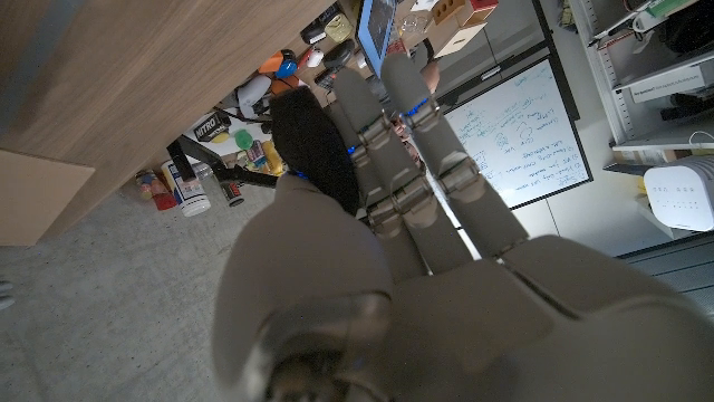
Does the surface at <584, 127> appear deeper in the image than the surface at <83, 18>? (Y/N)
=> Y.
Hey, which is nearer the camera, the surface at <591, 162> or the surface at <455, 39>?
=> The surface at <455, 39>.
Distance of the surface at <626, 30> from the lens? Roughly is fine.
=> 1.3 meters.
